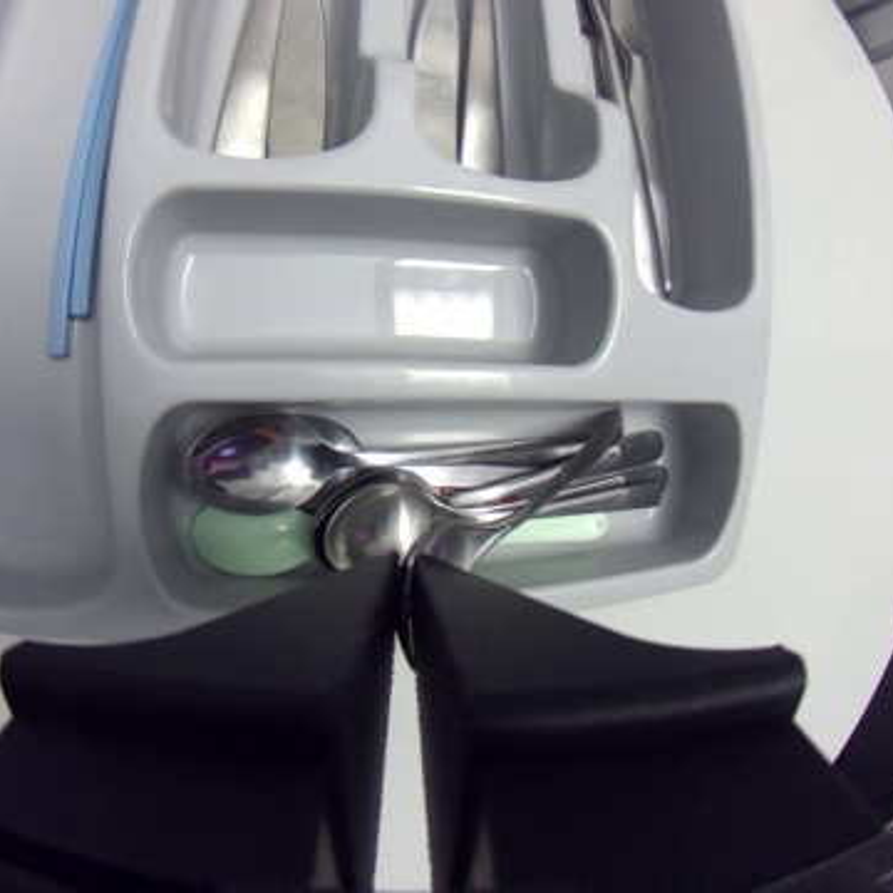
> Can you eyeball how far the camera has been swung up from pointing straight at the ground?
19°
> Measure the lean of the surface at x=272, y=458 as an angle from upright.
73°
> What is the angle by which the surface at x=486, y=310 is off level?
4°
